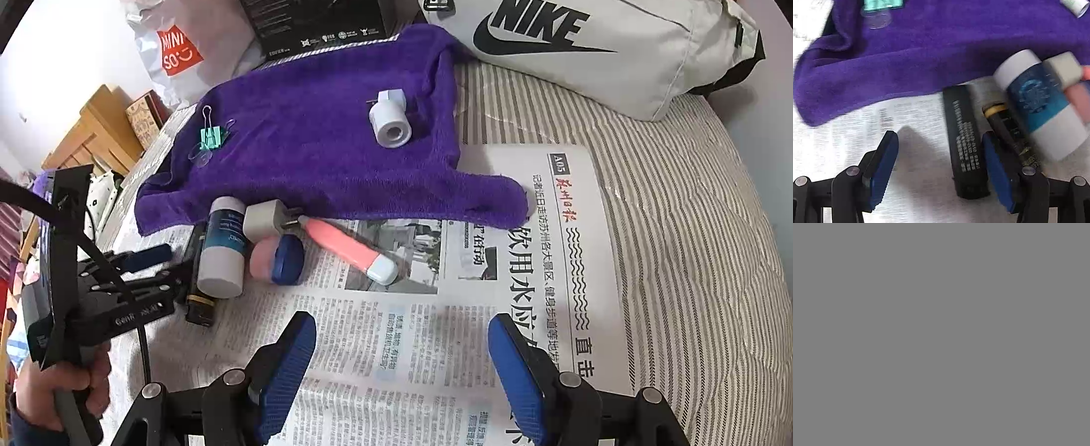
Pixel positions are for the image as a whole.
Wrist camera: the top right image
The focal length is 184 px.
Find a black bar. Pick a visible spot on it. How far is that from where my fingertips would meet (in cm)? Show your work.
Where the fingertips would meet: pixel (938, 135), depth ≈ 13.1 cm
Black bar: pixel (966, 146), depth ≈ 10.9 cm
Ahead = object depth - fingertip depth = 10.9 - 13.1 = -2.2 cm
Right of the fingertips ≈ 1.7 cm
Down from the fingertips ≈ 0.2 cm
Total distance = √(ahead² + right² + down²) = √((-2.2)² + 1.7² + 0.2²) = 2.8 cm
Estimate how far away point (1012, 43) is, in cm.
11.5
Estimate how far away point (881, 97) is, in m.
0.14
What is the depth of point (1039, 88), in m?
0.10
